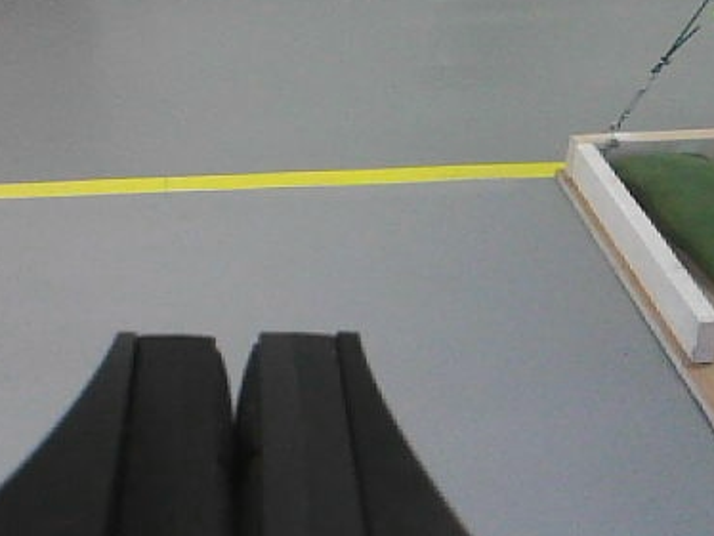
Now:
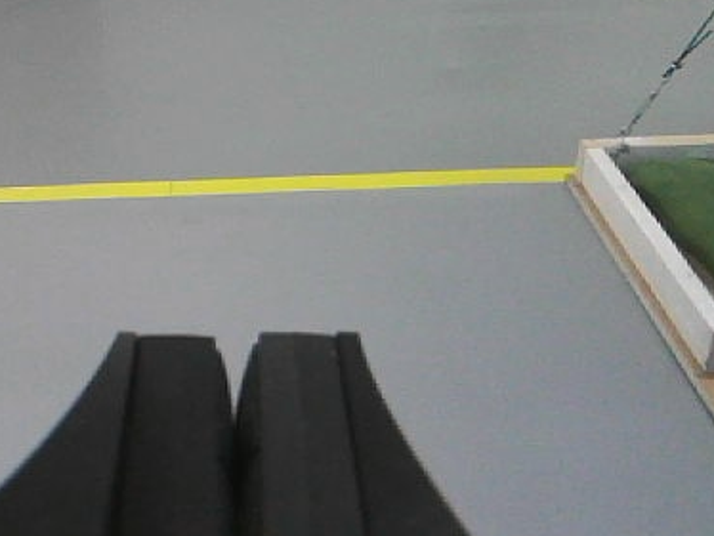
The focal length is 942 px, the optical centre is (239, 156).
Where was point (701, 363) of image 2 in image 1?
[688, 353]
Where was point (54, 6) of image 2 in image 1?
[49, 5]
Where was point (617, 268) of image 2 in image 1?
[607, 260]
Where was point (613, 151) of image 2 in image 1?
[603, 146]
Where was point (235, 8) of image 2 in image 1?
[230, 7]
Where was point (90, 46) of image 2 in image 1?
[86, 45]
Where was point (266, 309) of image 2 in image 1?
[263, 306]
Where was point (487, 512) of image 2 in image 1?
[478, 499]
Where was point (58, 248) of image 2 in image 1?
[54, 244]
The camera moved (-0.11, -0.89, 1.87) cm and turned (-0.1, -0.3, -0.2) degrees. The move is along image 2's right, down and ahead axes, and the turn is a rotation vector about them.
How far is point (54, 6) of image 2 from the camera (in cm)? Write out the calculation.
In image 1: (49, 5)
Lens distortion: small
Corrected for the turn = (49, 5) rotated by (0.1, 0.3, 0.2) degrees = (55, 3)
Parallax in y = 3 − 6 = -3 px, too small to triangulate
Depth ≈ 266.9 cm
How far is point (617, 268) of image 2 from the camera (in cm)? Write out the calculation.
In image 1: (607, 260)
Lens distortion: small
Corrected for the turn = (607, 260) rotated by (0.1, 0.3, 0.2) degrees = (612, 260)
Parallax in y = 260 − 268 = -8 px, too small to triangulate
Depth ≈ 156.6 cm
